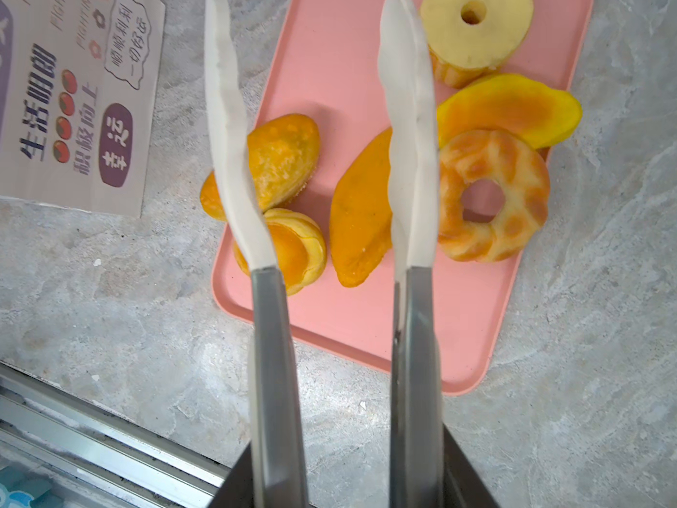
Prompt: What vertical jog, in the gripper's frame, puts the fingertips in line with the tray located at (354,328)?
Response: down 0.115 metres

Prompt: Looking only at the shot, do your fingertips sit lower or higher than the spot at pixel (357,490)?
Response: higher

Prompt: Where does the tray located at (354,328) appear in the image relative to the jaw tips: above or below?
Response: above

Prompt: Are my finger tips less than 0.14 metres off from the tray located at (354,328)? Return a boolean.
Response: false

